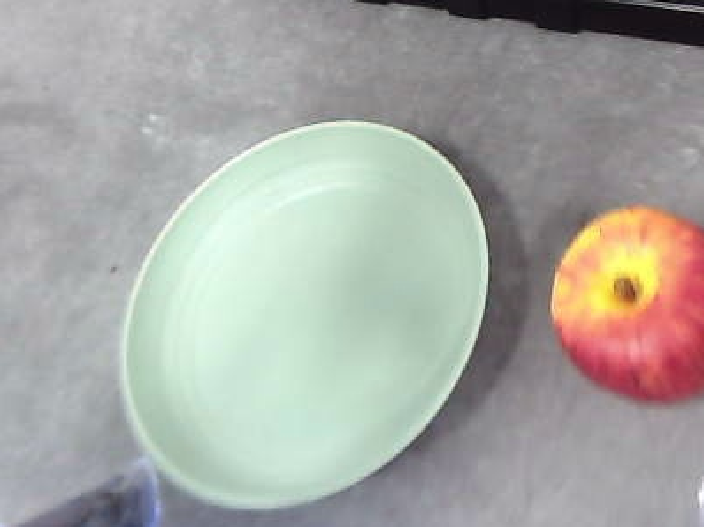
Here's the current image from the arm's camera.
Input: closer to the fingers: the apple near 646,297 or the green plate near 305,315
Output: apple
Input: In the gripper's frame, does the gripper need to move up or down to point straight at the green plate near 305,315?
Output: down
